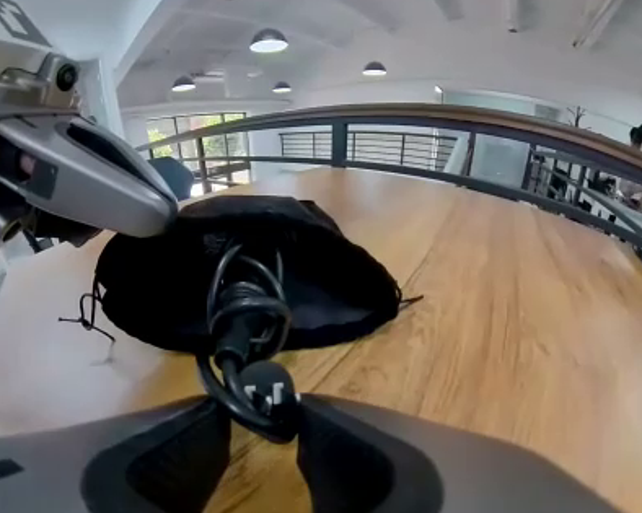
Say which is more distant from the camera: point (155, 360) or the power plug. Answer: point (155, 360)
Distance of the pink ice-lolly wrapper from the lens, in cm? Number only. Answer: Not in this picture.
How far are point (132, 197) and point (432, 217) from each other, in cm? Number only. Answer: 44.8
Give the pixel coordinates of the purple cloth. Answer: No purple cloth in this image.
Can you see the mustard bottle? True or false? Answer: False.
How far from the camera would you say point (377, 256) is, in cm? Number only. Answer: 29.6
